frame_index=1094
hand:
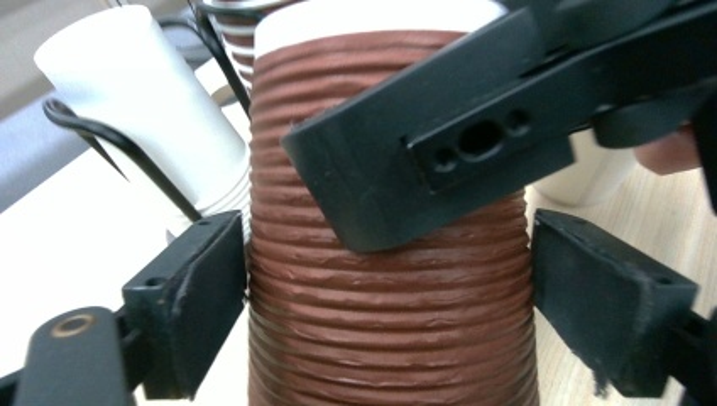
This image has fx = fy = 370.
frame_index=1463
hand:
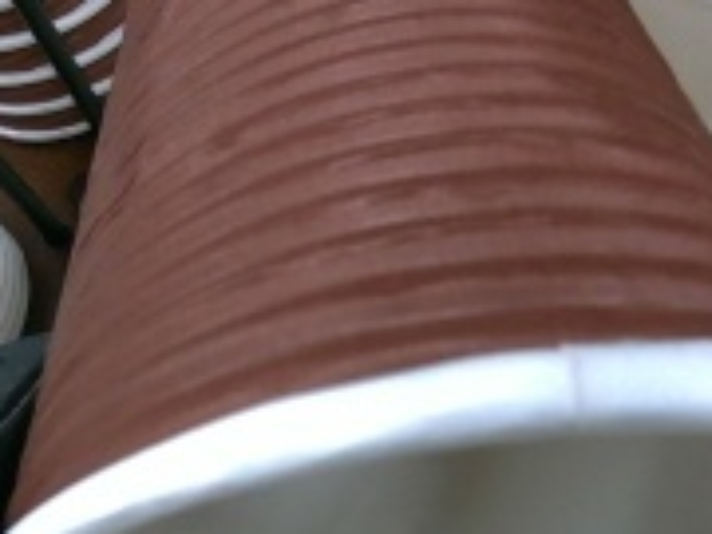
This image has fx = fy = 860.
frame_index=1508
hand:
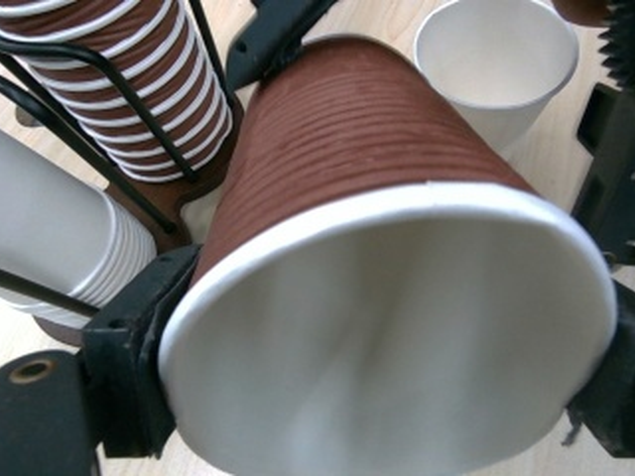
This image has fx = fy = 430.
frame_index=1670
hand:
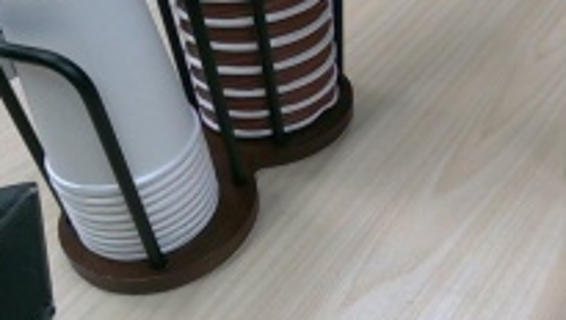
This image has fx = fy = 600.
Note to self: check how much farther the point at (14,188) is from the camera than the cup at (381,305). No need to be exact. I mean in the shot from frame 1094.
Roughly 144 centimeters farther from the camera.
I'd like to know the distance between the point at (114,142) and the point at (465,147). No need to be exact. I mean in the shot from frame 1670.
Somewhere around 20 centimeters.
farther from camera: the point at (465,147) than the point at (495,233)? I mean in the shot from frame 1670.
Yes
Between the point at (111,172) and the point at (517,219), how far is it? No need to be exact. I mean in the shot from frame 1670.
I'd say 19 centimeters.
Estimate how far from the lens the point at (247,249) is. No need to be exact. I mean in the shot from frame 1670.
Looks like 30 centimeters.
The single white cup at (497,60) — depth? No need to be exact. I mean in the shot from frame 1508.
Around 23 centimeters.
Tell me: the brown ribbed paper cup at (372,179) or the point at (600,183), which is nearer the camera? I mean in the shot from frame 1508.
The brown ribbed paper cup at (372,179).
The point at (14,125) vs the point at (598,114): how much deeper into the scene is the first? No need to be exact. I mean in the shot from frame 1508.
Around 24 centimeters, I think.
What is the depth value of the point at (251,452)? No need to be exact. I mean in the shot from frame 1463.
Looks like 4 centimeters.
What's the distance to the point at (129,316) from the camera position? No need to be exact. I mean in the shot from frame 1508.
Somewhere near 7 centimeters.
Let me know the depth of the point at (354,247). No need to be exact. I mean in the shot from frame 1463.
I'd estimate 5 centimeters.
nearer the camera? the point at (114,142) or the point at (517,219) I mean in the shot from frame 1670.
the point at (114,142)
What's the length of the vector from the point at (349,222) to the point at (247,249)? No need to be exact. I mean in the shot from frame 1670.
About 5 centimeters.
